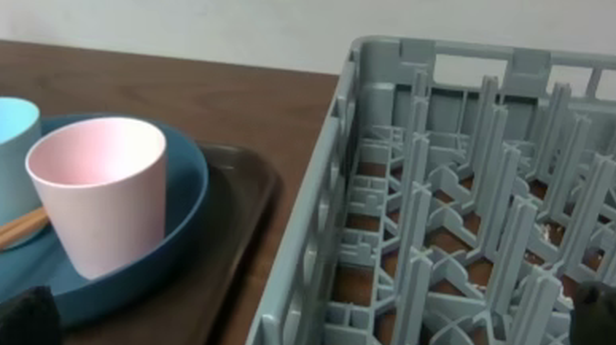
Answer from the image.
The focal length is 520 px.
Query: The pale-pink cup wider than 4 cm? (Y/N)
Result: Y
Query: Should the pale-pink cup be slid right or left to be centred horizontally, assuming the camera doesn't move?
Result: right
